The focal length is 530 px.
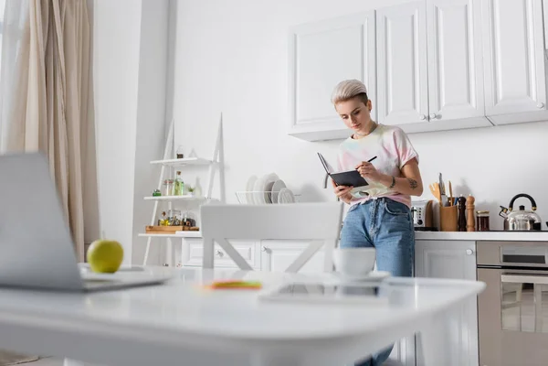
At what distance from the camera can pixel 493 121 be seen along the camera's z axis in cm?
294

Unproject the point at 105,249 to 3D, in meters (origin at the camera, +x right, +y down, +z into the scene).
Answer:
(-0.34, 0.13, 1.08)

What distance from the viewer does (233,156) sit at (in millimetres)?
3924

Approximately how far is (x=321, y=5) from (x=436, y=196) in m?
1.57

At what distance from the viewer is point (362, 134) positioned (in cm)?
242

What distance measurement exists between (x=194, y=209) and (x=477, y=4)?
2.35m

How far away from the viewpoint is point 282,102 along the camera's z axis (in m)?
3.79

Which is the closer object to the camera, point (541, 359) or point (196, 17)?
point (541, 359)

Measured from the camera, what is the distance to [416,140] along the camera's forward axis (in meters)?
3.29

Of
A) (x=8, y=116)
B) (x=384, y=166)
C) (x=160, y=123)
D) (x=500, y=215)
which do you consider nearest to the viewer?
(x=384, y=166)

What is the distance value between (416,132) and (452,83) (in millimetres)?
444

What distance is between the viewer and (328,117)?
127 inches

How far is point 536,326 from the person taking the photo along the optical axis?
2383 mm

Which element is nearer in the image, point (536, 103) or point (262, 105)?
point (536, 103)

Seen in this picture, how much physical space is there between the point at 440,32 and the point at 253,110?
1.46 metres

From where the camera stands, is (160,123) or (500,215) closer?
(500,215)

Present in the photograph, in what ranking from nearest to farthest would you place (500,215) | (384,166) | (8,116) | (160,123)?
(384,166) → (500,215) → (8,116) → (160,123)

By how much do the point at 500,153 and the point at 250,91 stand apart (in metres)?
1.78

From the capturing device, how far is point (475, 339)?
2500mm

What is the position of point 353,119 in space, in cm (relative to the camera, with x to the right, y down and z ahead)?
(36, -28, 237)

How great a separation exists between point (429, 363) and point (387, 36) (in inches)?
71.7

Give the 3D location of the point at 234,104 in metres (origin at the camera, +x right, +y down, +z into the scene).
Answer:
(-0.30, -0.58, 3.97)

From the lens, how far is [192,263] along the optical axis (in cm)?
335
